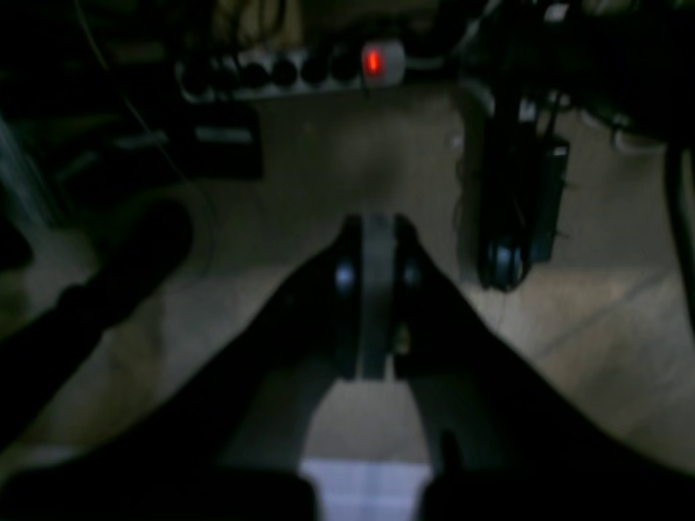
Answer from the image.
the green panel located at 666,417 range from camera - Not in view.
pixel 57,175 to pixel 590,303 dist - 1011 mm.
